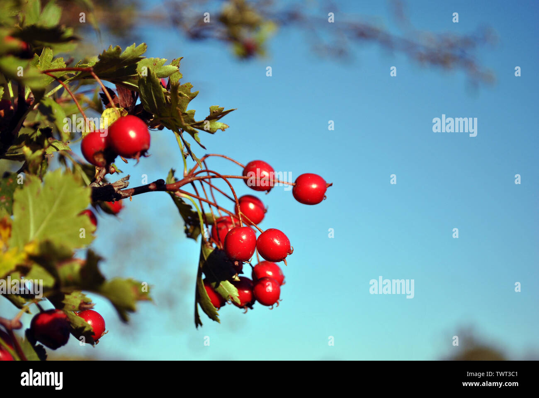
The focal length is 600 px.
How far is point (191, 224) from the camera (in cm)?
21.5
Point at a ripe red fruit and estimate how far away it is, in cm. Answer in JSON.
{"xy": [129, 137], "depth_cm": 14.7}
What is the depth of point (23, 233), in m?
0.14
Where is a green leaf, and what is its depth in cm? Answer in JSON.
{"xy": [52, 212], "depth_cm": 13.7}
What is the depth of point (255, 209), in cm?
21.6
